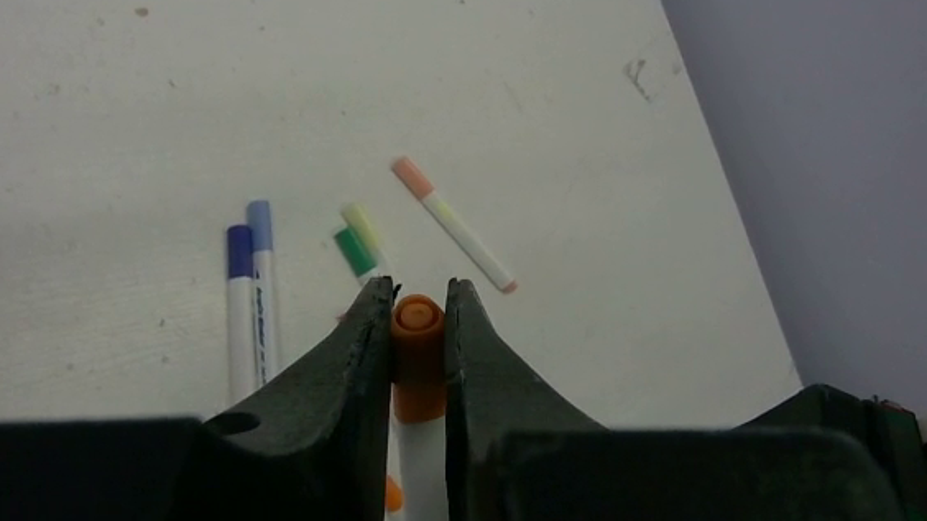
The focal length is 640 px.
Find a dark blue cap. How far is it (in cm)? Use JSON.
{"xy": [239, 235], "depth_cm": 36.0}
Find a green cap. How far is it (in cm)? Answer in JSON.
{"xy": [352, 250], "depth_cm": 39.6}
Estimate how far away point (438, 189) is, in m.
0.455
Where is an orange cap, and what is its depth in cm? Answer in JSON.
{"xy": [418, 375], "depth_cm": 12.5}
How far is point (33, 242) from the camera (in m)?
0.309
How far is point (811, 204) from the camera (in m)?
0.661
